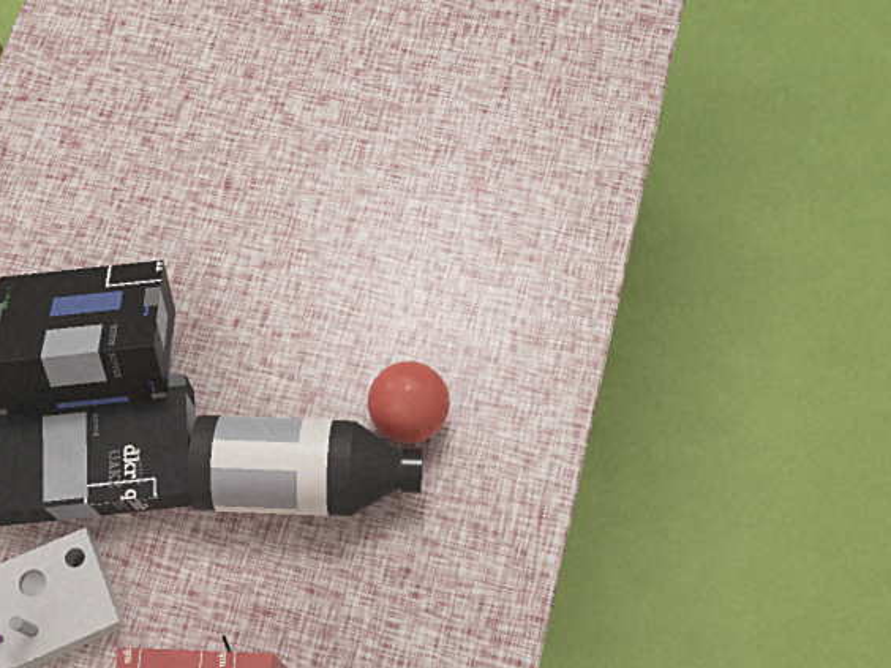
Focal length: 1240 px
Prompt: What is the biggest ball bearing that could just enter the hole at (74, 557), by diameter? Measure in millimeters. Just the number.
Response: 14

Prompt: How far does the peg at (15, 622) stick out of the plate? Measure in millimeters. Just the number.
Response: 35

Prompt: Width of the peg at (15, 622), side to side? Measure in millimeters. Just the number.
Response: 9

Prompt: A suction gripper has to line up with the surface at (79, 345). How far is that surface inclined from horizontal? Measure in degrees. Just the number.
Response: 28

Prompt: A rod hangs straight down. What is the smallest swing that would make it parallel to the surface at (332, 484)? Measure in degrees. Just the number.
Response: 55

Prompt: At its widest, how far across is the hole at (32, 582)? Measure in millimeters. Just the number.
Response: 18

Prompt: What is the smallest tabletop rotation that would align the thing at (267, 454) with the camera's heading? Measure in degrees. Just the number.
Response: 89

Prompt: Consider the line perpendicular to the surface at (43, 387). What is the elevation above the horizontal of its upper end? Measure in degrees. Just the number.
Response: 29

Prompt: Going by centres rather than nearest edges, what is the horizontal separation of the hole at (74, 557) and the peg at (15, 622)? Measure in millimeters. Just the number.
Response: 54

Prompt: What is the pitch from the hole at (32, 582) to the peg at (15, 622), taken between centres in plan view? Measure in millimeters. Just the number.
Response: 32

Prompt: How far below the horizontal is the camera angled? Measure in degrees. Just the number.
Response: 68

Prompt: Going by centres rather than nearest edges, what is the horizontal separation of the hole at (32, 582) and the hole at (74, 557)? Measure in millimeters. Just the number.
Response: 32

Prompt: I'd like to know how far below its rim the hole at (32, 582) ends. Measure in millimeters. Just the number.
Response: 8

